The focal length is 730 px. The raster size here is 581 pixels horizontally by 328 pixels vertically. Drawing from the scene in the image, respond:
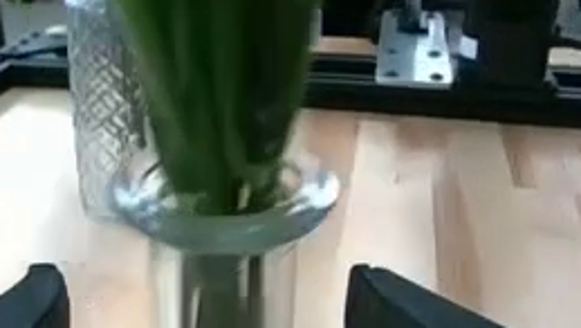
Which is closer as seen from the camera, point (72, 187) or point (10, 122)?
point (72, 187)

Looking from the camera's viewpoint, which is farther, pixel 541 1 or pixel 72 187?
pixel 541 1

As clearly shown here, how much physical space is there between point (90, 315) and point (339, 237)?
13.4 cm

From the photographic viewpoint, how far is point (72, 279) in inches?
12.88

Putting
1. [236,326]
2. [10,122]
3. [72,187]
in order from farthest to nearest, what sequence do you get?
[10,122], [72,187], [236,326]

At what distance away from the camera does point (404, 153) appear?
47.0 centimetres

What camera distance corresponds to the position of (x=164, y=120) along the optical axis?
0.319 feet

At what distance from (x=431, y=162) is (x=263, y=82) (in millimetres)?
376

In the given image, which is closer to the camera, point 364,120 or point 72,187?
point 72,187

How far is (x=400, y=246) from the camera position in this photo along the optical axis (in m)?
0.37

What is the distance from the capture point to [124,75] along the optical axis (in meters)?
0.35

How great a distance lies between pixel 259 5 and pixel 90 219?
1.015 feet

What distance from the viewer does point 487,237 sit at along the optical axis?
0.39 m

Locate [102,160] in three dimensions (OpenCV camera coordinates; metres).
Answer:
(-0.098, -0.002, 0.369)

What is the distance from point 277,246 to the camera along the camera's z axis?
10.6 centimetres

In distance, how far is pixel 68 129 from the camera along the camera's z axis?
485 mm

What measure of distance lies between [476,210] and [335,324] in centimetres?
13.2

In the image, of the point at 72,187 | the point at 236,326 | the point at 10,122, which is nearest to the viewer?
the point at 236,326

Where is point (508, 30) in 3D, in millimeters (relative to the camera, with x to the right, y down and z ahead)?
(137, -87, 508)

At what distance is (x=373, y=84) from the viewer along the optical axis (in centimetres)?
52.2

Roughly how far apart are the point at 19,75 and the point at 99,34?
23.9 centimetres

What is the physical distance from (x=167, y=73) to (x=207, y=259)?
0.03 meters

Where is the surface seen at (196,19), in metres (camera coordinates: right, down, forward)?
(-0.012, -0.018, 0.088)
